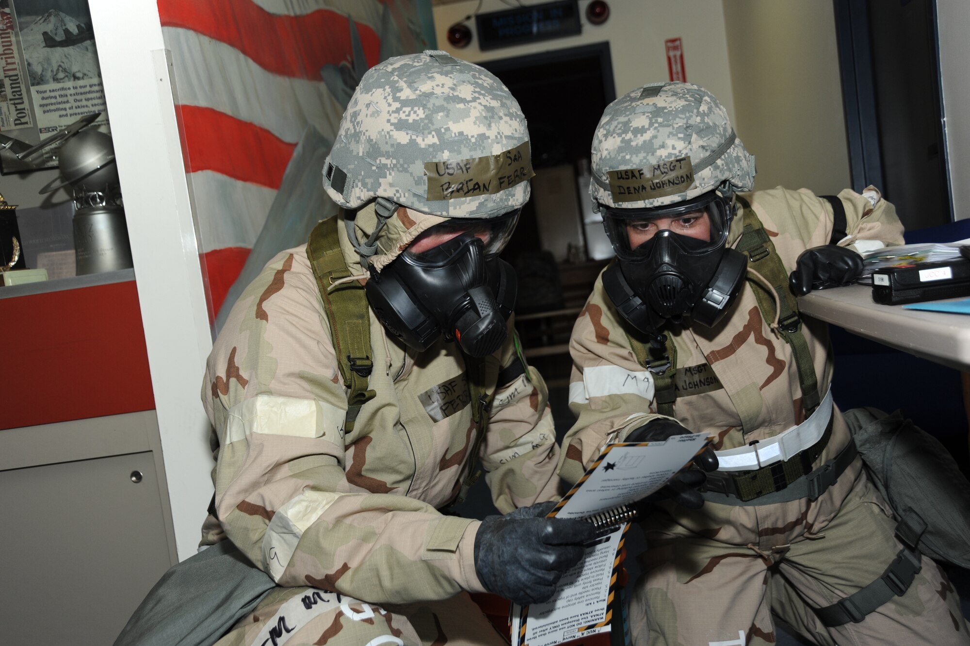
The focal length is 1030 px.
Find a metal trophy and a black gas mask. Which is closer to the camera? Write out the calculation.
Metal trophy: at (93, 202), depth ≈ 209.4 cm
Black gas mask: at (450, 286), depth ≈ 144.3 cm
Compare the depths: 144.3 < 209.4
Closer to the camera: black gas mask
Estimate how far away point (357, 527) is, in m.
1.29
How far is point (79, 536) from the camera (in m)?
2.01
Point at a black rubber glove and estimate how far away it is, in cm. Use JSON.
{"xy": [528, 552], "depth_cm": 120.4}
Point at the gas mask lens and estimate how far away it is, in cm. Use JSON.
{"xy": [672, 218], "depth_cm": 161.2}
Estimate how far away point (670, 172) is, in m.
1.58
